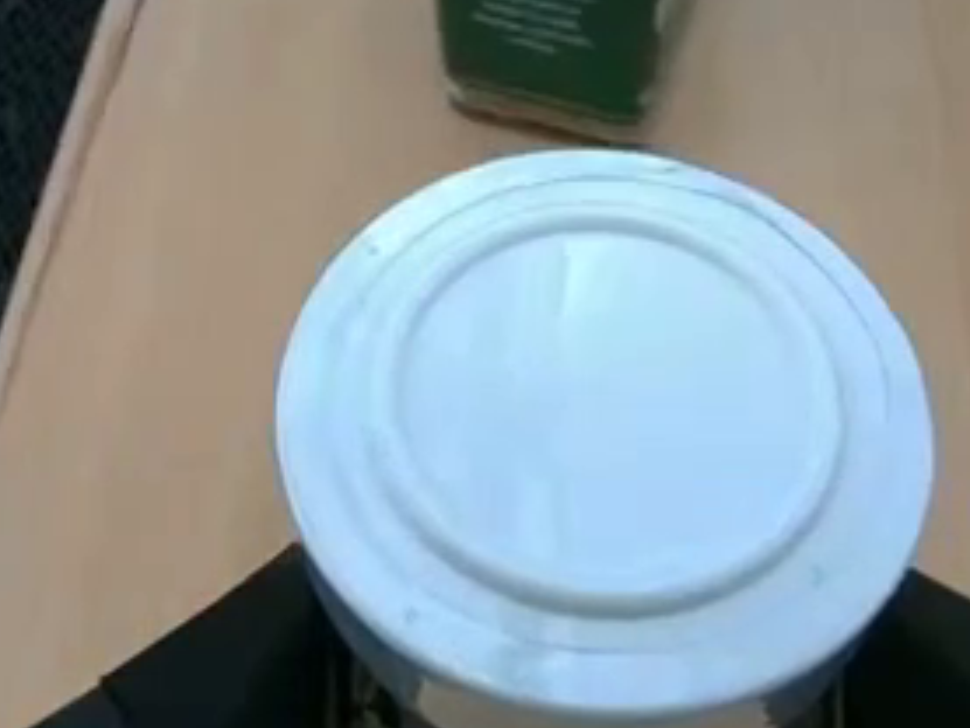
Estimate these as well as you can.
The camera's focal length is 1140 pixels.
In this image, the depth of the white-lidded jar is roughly 0.08m.
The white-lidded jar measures 0.04m across.
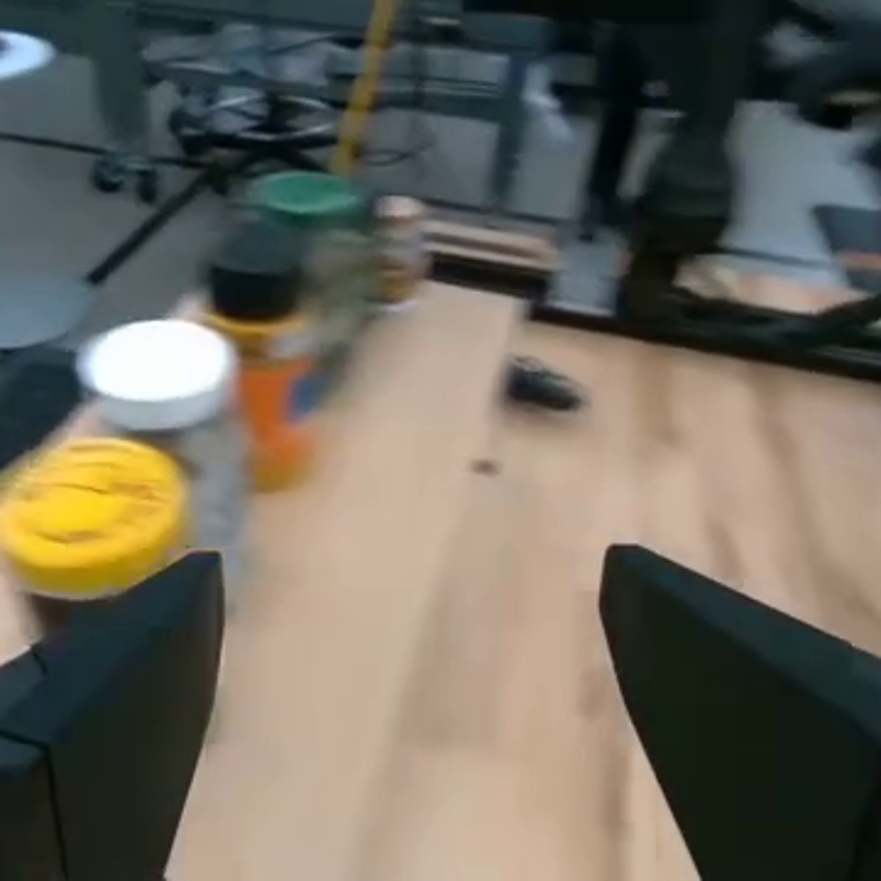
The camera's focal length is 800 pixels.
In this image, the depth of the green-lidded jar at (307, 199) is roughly 0.36m.
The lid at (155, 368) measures 0.05m across.
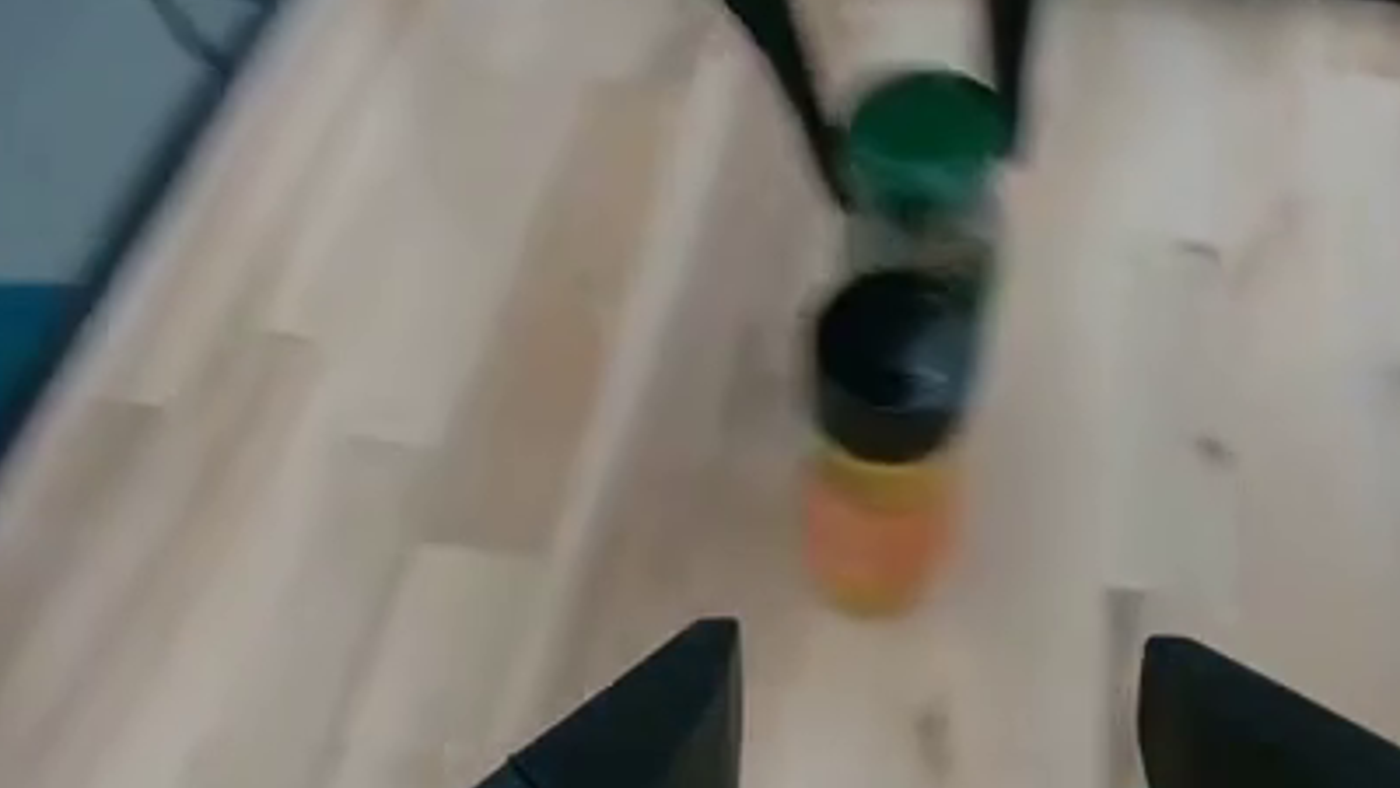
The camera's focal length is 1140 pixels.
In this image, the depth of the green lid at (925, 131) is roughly 0.29m.
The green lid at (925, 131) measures 0.04m across.
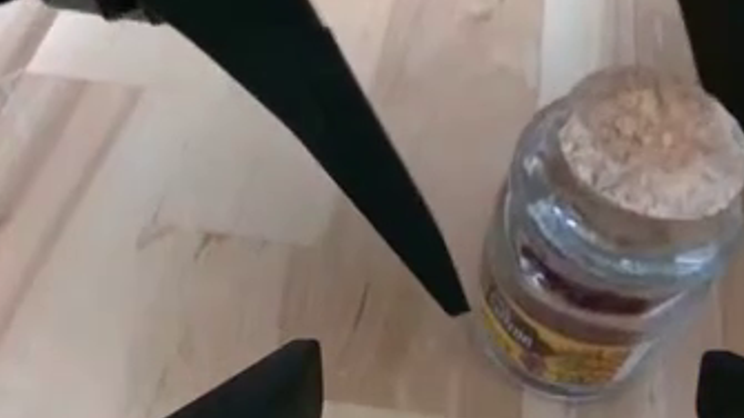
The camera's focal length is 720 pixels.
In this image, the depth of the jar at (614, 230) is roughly 0.11m.
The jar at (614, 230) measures 0.04m across.
